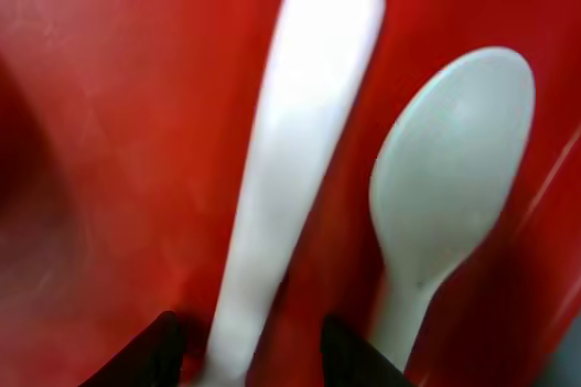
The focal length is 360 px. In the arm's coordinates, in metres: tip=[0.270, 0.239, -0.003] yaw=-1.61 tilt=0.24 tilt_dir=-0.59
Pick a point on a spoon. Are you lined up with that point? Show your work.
Spoon: at (448, 165)
Going straight down, the gripper lands at: (249, 328)
Offset right in the image ≈ 0.050 m
Offset up in the image ≈ 0.043 m
Image right, in the arm's axes = (cos(yaw), sin(yaw)) = (cos(-1.61), sin(-1.61)) = (-0.039, -0.999)
Image up, in the arm's axes = (-sin(yaw), cos(yaw)) = (0.999, -0.039)
Move = offset right * image right + offset up * image up = 0.050 * (-0.039, -0.999) + 0.043 * (0.999, -0.039) = (0.041, -0.052) m
Target = tip + move = (0.270, 0.239) + (0.041, -0.052) = (0.311, 0.187) m
Length of the move = sqrt(0.041^2 + (-0.052)^2) = 0.066 m
Lined up (within 0.02 m)? 0.066 >= 0.02, so no
